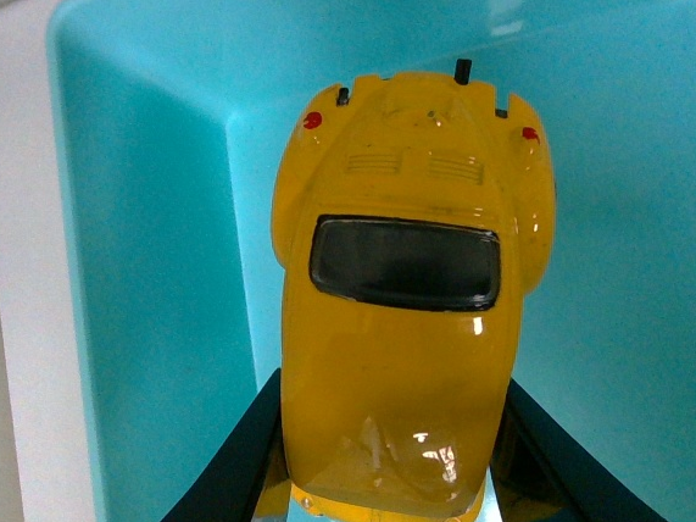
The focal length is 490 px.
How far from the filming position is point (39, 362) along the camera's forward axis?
0.29m

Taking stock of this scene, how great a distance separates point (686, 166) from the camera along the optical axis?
197 mm

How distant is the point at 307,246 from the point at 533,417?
0.05 meters

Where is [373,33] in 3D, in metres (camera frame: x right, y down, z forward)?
(0.010, -0.092, 0.198)

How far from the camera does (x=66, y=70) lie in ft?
0.52

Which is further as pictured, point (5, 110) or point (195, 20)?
point (5, 110)

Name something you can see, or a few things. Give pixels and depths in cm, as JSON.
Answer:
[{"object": "toy", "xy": [402, 312], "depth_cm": 6.9}]

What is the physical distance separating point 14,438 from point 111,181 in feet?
0.76

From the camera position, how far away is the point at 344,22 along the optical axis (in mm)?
188

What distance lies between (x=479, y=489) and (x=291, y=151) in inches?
2.47

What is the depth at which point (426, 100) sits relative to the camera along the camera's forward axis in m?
0.08

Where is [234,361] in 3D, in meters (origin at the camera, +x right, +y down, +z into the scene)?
(-0.053, 0.047, 0.227)

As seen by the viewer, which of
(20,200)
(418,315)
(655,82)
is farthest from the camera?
(20,200)

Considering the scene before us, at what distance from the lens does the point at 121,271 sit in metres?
0.17

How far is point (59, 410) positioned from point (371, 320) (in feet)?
0.94

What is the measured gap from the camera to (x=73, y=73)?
0.16m

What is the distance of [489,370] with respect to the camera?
0.233 ft
